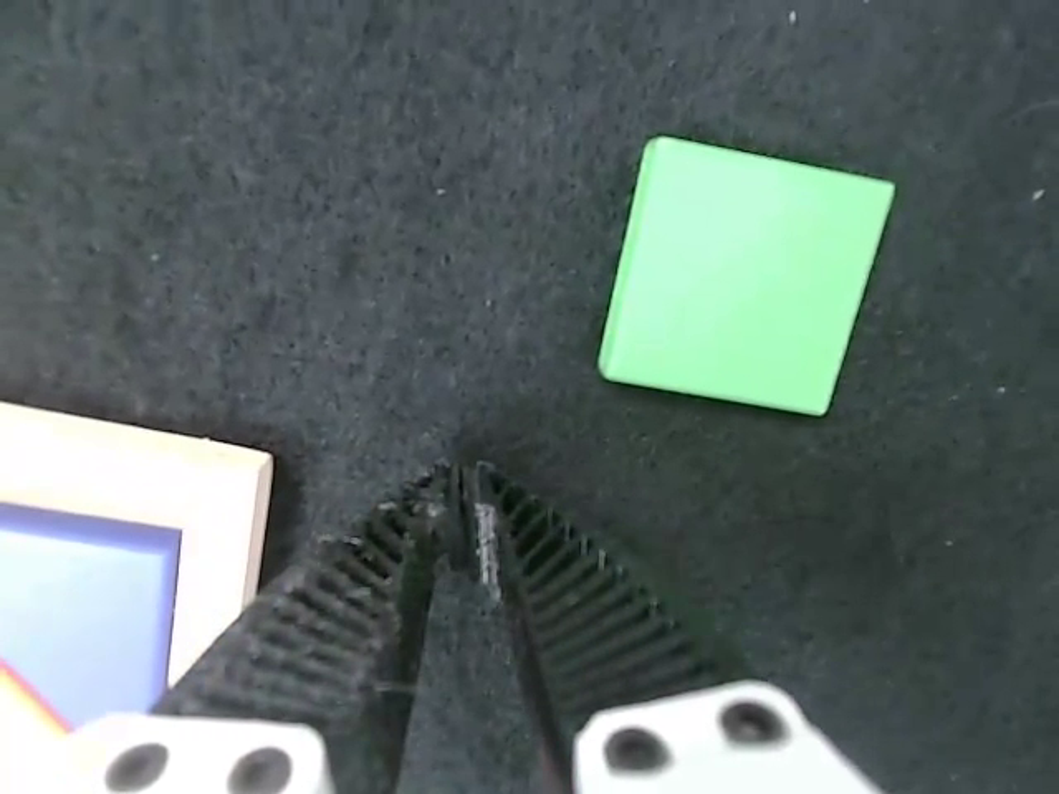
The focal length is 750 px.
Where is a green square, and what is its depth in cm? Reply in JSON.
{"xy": [745, 273], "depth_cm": 11.1}
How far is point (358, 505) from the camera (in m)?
0.127
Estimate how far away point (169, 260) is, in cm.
11.7
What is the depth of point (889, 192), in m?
0.109
